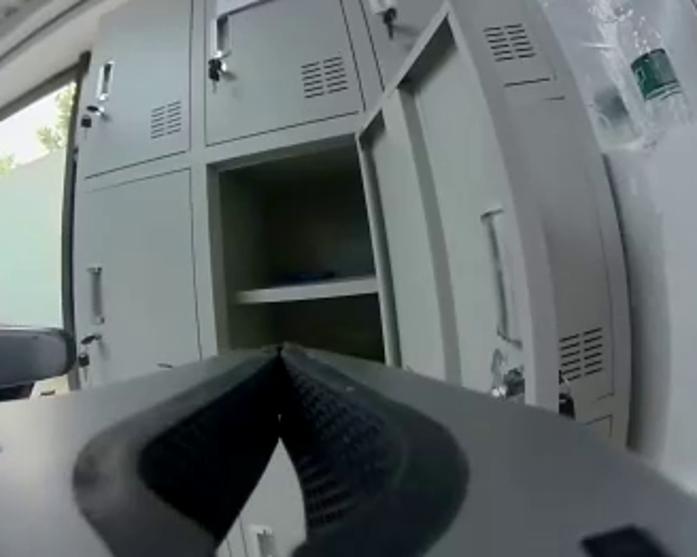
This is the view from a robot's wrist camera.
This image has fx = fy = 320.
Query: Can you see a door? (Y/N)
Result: Y
